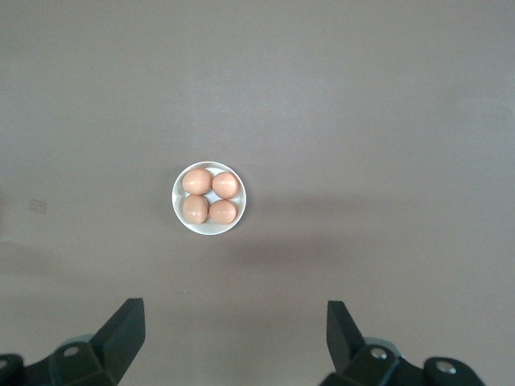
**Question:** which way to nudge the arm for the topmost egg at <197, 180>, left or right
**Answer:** left

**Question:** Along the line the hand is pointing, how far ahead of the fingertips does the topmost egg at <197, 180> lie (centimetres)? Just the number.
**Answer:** 33.7

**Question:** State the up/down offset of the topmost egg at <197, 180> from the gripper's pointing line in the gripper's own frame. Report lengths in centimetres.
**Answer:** up 4.3

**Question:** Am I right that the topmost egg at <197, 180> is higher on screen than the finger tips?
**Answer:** yes

